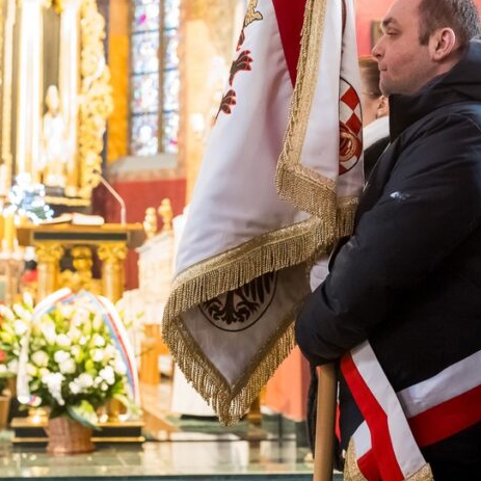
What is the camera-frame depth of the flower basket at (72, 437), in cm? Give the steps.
Edge pixels: (45, 433), (92, 433)
Physical size across the view ≈ 18.8 cm
Size in pixels = 92 − 45 = 47 px
Focal length ≈ 1320 px
Depth = focal length × physical size ÷ size in pixels = 1320 × 18.8 ÷ 47 = 528.0 cm
